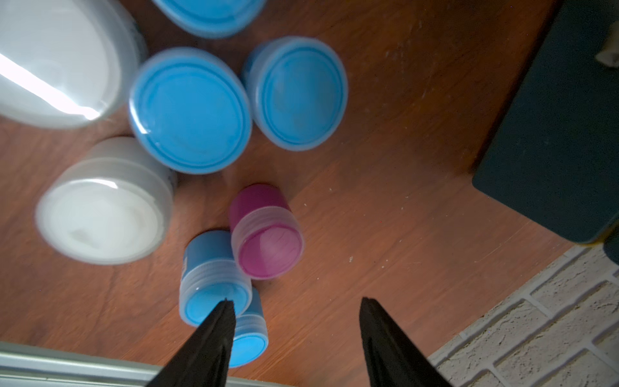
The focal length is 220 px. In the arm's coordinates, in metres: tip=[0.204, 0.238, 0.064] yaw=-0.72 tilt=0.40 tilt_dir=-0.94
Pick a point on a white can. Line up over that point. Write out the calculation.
White can: pixel (100, 207)
Going straight down, the gripper lands at: (287, 275)
Gap right in the picture ≈ -0.059 m
Gap up in the picture ≈ 0.052 m
Picture right, in the arm's axes = (cos(yaw), sin(yaw)) = (cos(-0.72), sin(-0.72)) = (0.752, -0.659)
Picture up, in the arm's axes = (-sin(yaw), cos(yaw)) = (0.659, 0.752)
Move = gap right × picture right + gap up × picture up = -0.059 × (0.752, -0.659) + 0.052 × (0.659, 0.752) = (-0.010, 0.078) m
Target = tip + move = (0.204, 0.238) + (-0.010, 0.078) = (0.194, 0.316) m
Length of the move = √((-0.010)² + 0.078²) = 0.079 m
Lined up already (within 0.02 m)? 0.079 ≥ 0.02, so no
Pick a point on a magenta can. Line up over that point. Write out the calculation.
Magenta can: pixel (268, 241)
Going straight down, the gripper lands at: (287, 275)
Gap right in the picture ≈ -0.008 m
Gap up in the picture ≈ 0.022 m
Picture right, in the arm's axes = (cos(yaw), sin(yaw)) = (cos(-0.72), sin(-0.72)) = (0.752, -0.659)
Picture up, in the arm's axes = (-sin(yaw), cos(yaw)) = (0.659, 0.752)
Move = gap right × picture right + gap up × picture up = -0.008 × (0.752, -0.659) + 0.022 × (0.659, 0.752) = (0.008, 0.022) m
Target = tip + move = (0.204, 0.238) + (0.008, 0.022) = (0.212, 0.260) m
Length of the move = √(0.008² + 0.022²) = 0.023 m
Lined up already (within 0.02 m)? 0.023 ≥ 0.02, so no
